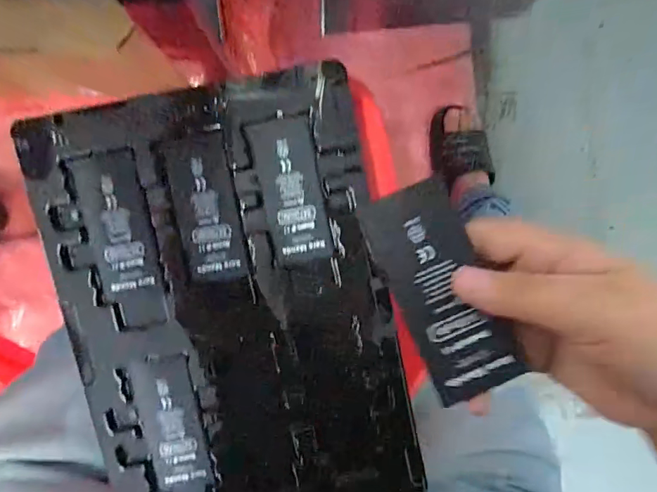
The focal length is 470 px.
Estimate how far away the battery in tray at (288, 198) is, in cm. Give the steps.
Endpoints: (274, 118), (308, 261)
Physical span ≈ 10.4 cm
Apparent span = √((308 - 274)² + (261 - 118)²) = 147 px
Depth = focal length × physical span / apparent span = 470 × 10.4 / 147 = 33.3 cm
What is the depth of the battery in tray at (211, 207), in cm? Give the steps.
Endpoints: (192, 136), (223, 282)
Physical span ≈ 10.4 cm
Apparent span = √((223 - 192)² + (282 - 136)²) = 149 px
Depth = focal length × physical span / apparent span = 470 × 10.4 / 149 = 32.8 cm
